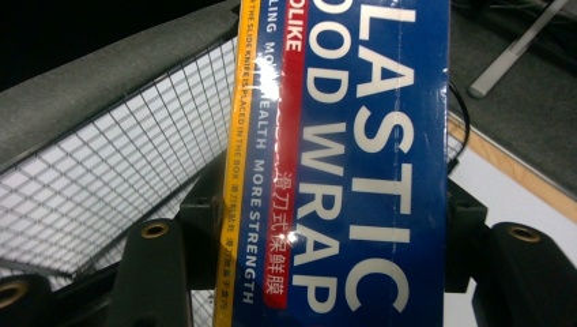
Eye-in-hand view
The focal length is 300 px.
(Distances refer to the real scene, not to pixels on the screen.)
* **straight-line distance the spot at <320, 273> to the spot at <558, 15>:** 206 centimetres
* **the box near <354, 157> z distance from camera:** 6 centimetres
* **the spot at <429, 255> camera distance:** 6 centimetres
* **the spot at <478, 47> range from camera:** 140 centimetres
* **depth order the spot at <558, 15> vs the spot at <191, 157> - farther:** the spot at <558, 15>
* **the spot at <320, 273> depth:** 6 centimetres
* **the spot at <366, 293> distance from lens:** 6 centimetres
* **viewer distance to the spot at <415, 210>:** 6 centimetres
